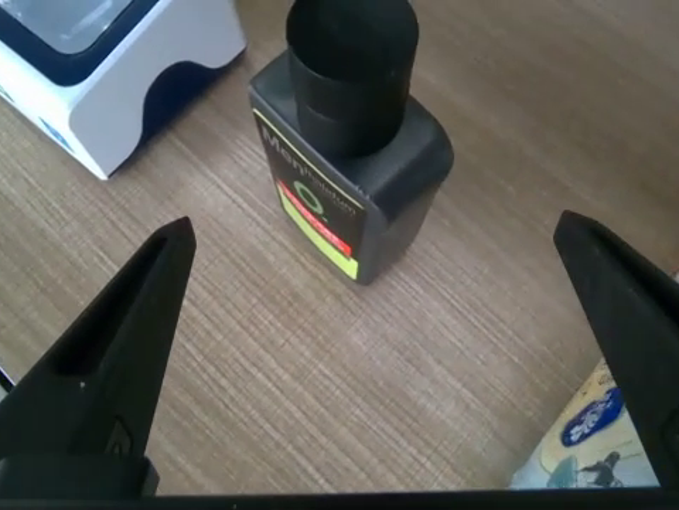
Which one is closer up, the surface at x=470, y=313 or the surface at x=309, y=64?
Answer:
the surface at x=309, y=64
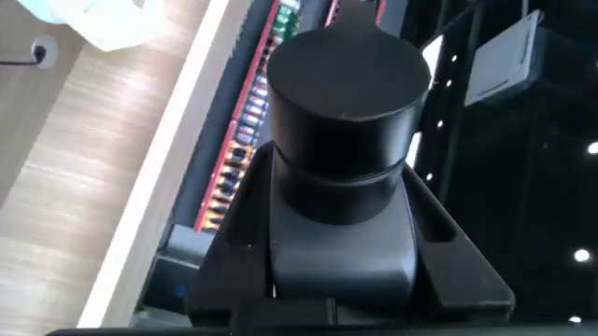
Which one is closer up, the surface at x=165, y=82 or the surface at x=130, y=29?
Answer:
the surface at x=130, y=29
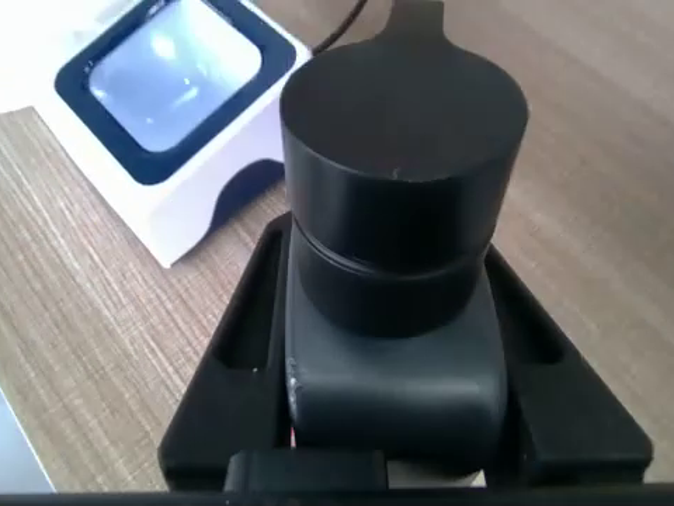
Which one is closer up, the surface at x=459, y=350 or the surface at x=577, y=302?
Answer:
the surface at x=459, y=350
